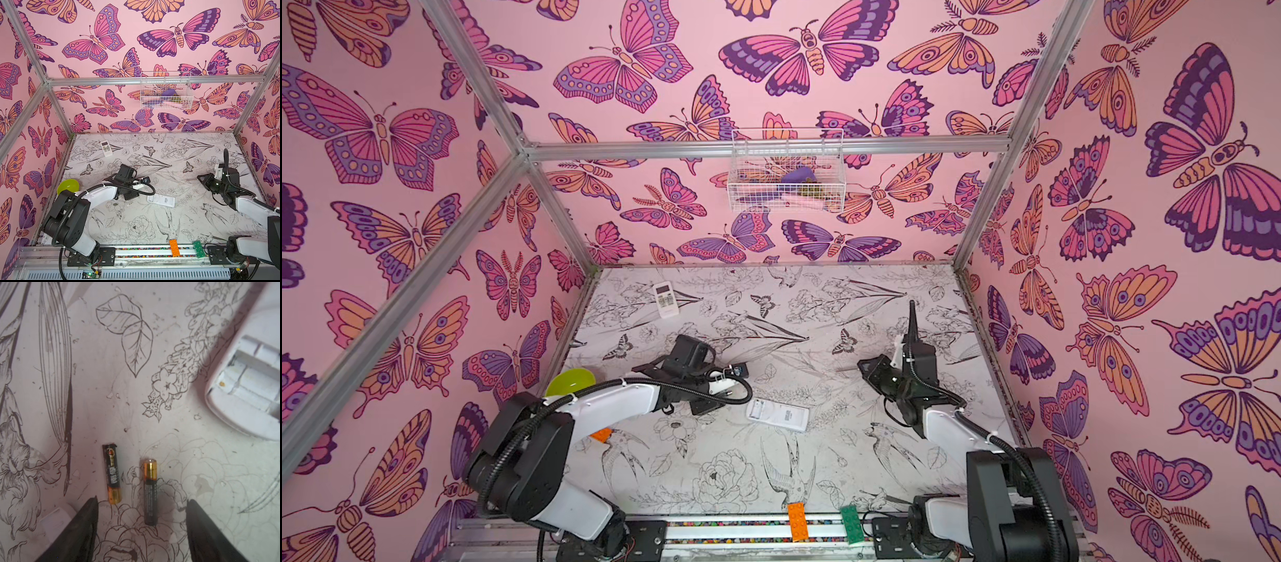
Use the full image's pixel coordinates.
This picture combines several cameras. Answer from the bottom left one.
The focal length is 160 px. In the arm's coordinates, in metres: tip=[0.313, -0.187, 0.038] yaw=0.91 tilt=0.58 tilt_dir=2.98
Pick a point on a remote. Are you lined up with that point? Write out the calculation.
Remote: pixel (231, 413)
Spot straight below the gripper: (148, 494)
Gap right in the picture ~ 0.053 m
Gap up in the picture ~ 0.054 m
Picture right, in the arm's axes = (cos(yaw), sin(yaw)) = (cos(0.91), sin(0.91)) = (0.614, 0.790)
Picture up, in the arm's axes = (-sin(yaw), cos(yaw)) = (-0.790, 0.614)
Move = gap right * picture right + gap up * picture up = 0.053 * (0.614, 0.790) + 0.054 * (-0.790, 0.614) = (-0.010, 0.075) m
Target = tip + move = (0.313, -0.187) + (-0.010, 0.075) = (0.303, -0.112) m
Length of the move = sqrt((-0.010)**2 + 0.075**2) = 0.076 m
Lined up (within 0.02 m)? 0.076 >= 0.02, so no
